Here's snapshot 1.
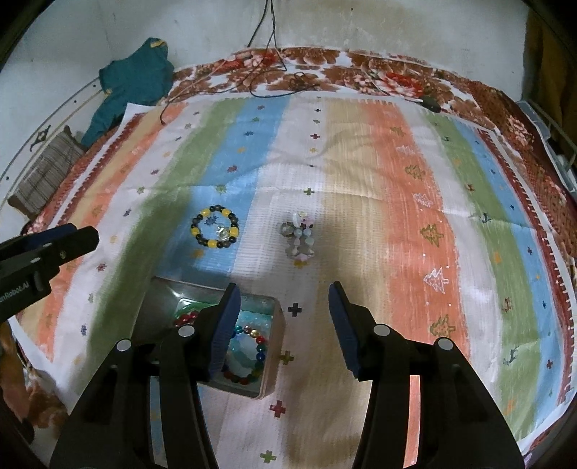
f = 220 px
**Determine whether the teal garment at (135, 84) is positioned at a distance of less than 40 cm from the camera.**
No.

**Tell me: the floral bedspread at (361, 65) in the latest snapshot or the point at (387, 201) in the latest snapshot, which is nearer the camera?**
The point at (387, 201) in the latest snapshot.

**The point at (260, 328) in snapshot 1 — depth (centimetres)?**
22.2 cm.

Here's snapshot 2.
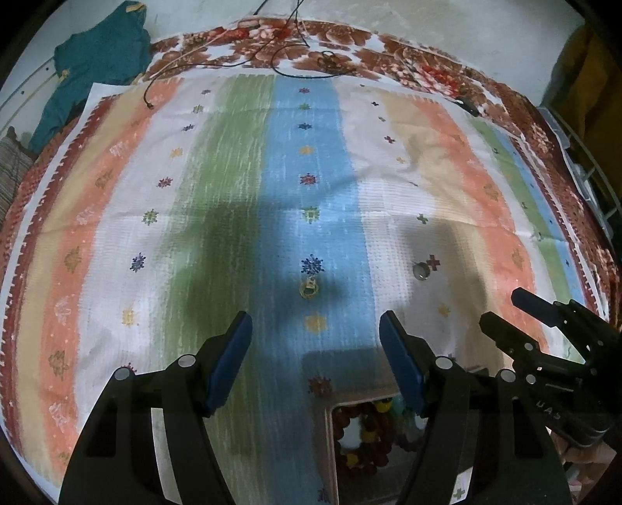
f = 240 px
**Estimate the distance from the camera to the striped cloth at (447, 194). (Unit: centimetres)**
30.5 cm.

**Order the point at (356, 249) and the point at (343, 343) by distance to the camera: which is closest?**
The point at (343, 343).

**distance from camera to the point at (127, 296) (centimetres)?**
18.5 cm.

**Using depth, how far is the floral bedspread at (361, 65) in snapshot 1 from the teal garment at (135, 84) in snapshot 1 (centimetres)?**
88.4 cm.

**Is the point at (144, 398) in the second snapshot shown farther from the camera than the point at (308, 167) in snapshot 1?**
No.

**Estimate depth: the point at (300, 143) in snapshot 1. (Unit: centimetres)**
40.1 cm.

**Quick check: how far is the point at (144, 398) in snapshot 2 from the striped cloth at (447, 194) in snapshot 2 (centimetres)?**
38.3 cm.

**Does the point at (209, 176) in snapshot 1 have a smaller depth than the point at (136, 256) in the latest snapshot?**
No.

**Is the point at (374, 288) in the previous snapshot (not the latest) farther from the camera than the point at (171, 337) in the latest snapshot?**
Yes.

